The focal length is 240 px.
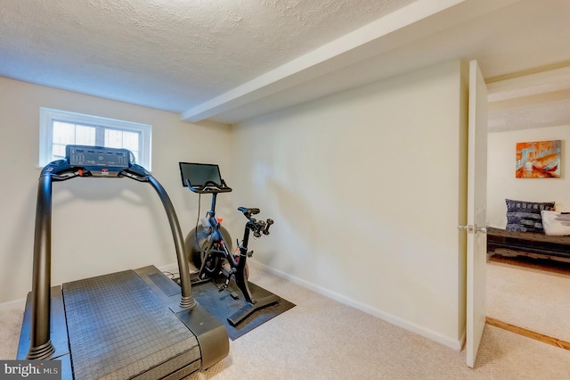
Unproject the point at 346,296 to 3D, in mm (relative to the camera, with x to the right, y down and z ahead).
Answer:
(632, 1102, 2512)

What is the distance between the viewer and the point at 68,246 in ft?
8.62

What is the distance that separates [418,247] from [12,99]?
156 inches

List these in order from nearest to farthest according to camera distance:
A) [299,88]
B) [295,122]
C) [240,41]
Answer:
1. [240,41]
2. [299,88]
3. [295,122]

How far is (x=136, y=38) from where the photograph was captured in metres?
1.62

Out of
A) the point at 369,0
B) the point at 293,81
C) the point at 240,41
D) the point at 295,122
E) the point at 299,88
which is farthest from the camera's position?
the point at 295,122

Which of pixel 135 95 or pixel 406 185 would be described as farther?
pixel 135 95

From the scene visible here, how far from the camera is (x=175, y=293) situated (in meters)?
2.25

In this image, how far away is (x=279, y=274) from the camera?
3.22 metres

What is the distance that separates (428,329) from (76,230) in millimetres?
3611

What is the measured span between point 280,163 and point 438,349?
2392 mm

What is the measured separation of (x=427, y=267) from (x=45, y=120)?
3.97 metres

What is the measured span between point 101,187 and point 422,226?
3420mm

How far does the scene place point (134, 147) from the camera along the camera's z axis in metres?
3.20

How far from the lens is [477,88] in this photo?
5.46 feet

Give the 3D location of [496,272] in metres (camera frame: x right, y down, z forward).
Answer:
(2.99, 1.17, 3.44)

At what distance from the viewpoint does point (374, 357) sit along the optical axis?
1.76 metres

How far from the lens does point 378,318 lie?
226 centimetres

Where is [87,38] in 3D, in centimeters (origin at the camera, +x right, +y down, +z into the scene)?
(-132, -101, 162)

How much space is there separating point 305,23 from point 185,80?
136 cm

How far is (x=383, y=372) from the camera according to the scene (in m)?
1.62

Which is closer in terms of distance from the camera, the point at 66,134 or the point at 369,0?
the point at 369,0

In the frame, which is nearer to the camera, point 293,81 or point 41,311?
point 41,311
